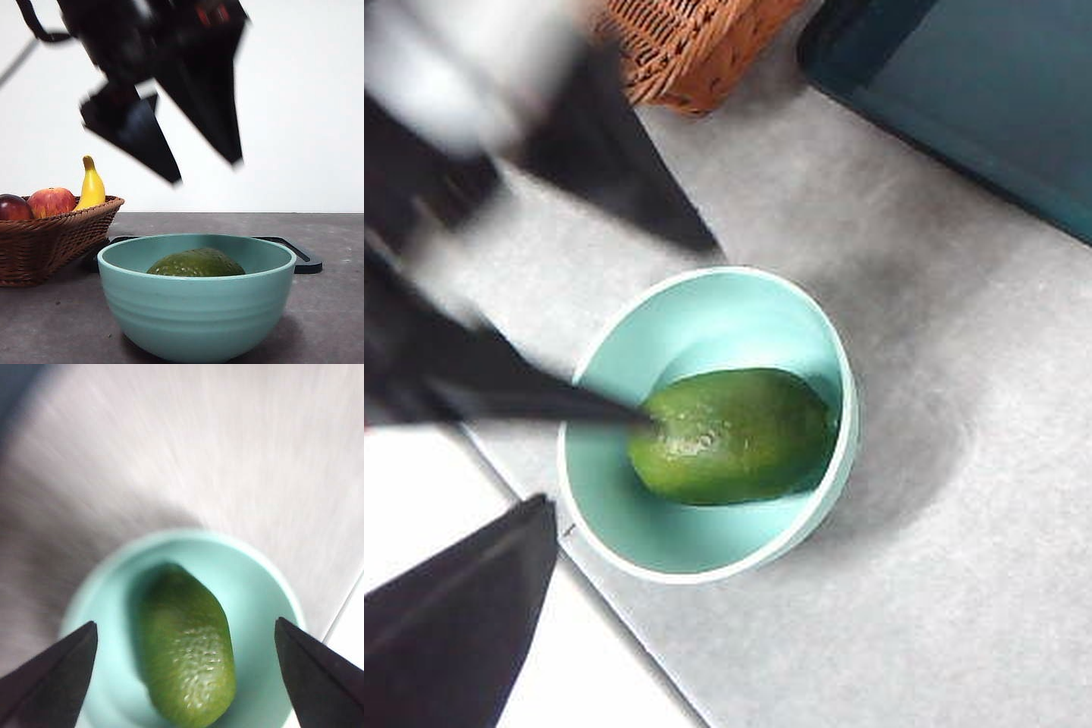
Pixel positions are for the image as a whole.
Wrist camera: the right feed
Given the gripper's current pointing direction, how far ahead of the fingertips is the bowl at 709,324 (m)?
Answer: 0.242 m.
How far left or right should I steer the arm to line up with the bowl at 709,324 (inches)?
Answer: Left: 2.2 in.
